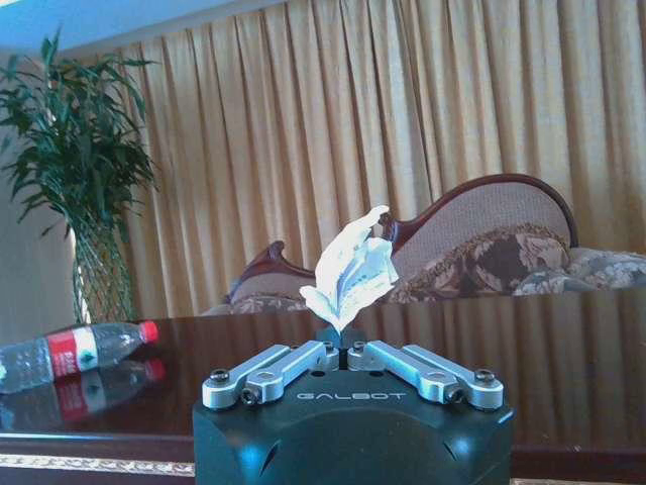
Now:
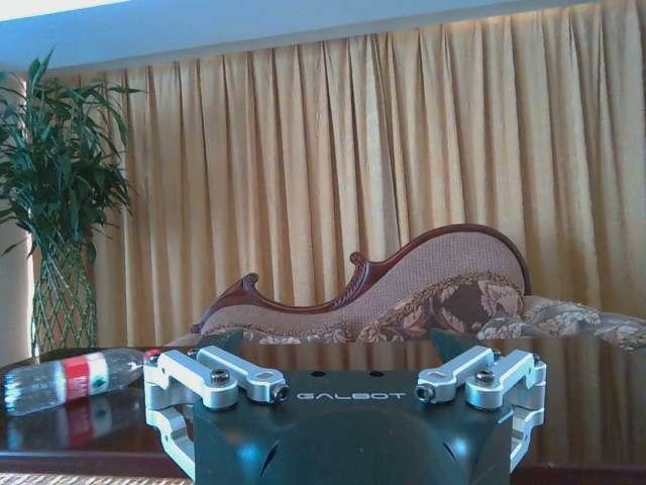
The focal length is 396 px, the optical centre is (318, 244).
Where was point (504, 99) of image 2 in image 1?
[544, 30]
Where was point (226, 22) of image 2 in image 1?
out of view
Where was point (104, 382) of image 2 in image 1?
[93, 357]
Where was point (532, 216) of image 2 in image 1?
[579, 161]
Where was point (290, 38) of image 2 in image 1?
out of view
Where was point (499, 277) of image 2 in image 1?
[539, 229]
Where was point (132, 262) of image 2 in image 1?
[164, 237]
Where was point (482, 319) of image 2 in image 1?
[521, 275]
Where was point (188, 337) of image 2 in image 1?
[219, 308]
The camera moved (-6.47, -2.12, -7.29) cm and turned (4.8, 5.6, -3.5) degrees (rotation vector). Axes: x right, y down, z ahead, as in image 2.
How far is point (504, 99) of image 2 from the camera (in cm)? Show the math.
Match in image 1: (544, 30)
Lens distortion: small
With the camera's turn undone = (544, 30) rotated by (-4.8, -5.6, 3.5) degrees = (498, 92)
Shift in y = 92 - 99 = -7 px, too small to triangulate
Depth by eye ~ 241.8 cm
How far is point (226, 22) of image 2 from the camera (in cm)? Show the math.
Match in image 1: out of view, so can't triangulate
Depth by eye ~ 219.3 cm
